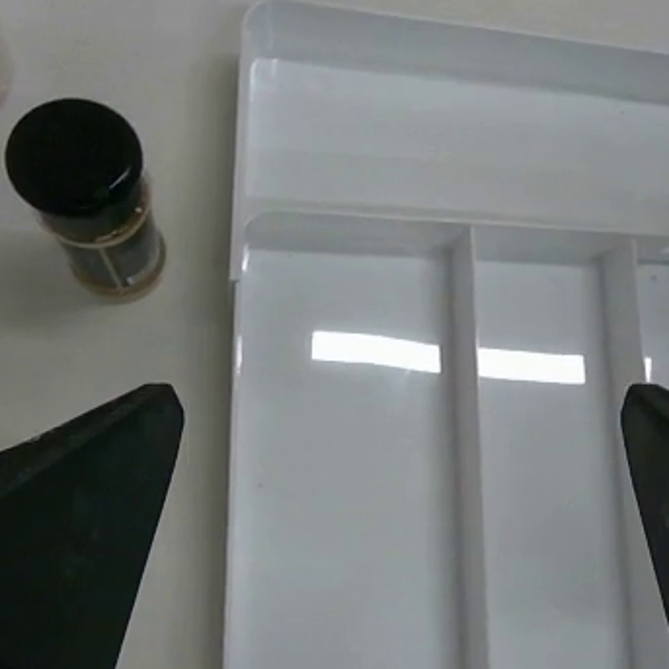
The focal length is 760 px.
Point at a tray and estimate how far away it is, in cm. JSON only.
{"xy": [500, 229], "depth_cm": 34.8}
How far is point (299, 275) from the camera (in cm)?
35.1
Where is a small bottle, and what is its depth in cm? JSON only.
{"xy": [75, 153], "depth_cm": 23.7}
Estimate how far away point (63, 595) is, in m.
0.10
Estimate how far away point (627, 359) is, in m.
0.36
